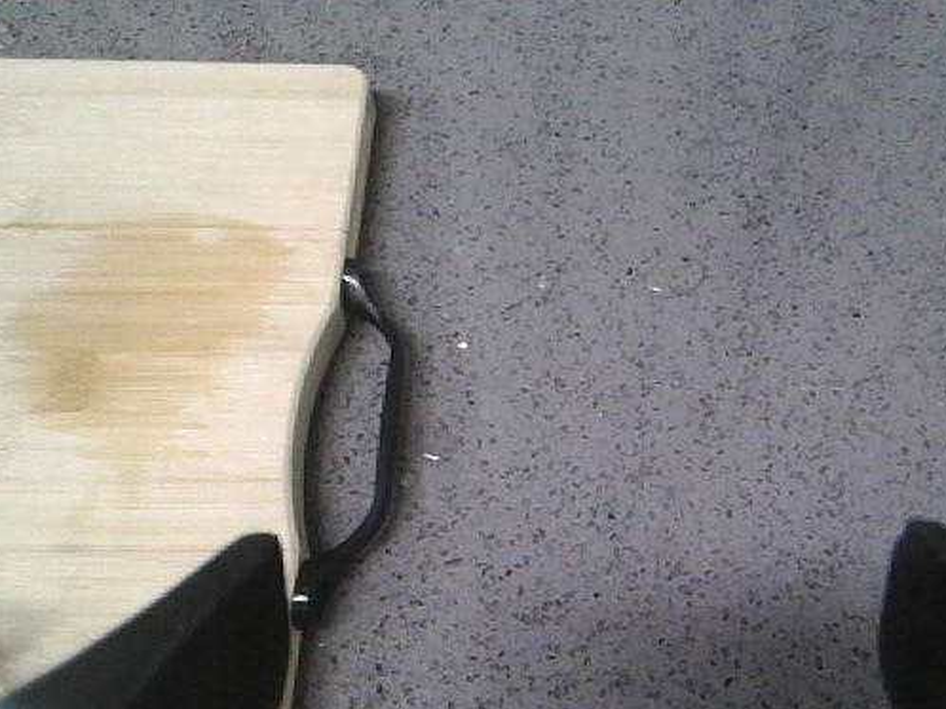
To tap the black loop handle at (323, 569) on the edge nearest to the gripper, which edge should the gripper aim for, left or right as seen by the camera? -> Right.
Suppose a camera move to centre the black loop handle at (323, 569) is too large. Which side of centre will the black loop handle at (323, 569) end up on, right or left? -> Right.
